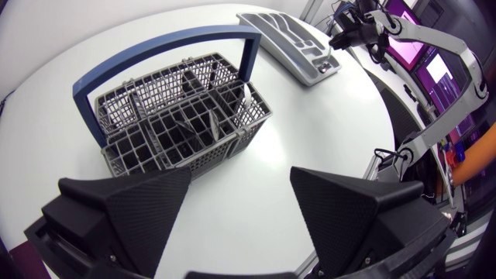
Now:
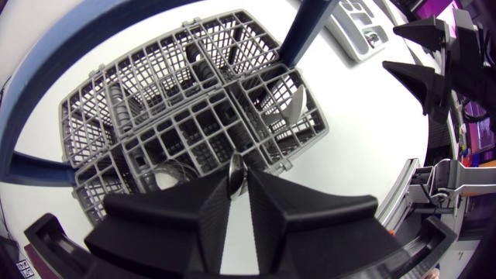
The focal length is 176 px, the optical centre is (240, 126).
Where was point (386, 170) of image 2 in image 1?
[350, 165]
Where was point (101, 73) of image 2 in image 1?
[132, 82]
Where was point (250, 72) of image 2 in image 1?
[222, 84]
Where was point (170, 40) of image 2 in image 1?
[176, 69]
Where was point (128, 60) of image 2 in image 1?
[150, 77]
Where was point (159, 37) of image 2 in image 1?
[169, 66]
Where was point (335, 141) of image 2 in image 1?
[294, 143]
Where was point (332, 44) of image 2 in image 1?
[287, 75]
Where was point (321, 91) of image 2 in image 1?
[278, 109]
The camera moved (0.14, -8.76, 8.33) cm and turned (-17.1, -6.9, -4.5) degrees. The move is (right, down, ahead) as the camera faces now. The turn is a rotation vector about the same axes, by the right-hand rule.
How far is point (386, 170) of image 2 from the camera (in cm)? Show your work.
Match in image 1: (350, 165)
Lens distortion: too large to triangulate
Estimated depth: about 28.4 cm
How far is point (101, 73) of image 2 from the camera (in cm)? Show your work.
Match in image 1: (132, 82)
Lens distortion: too large to triangulate
Estimated depth: about 11.6 cm
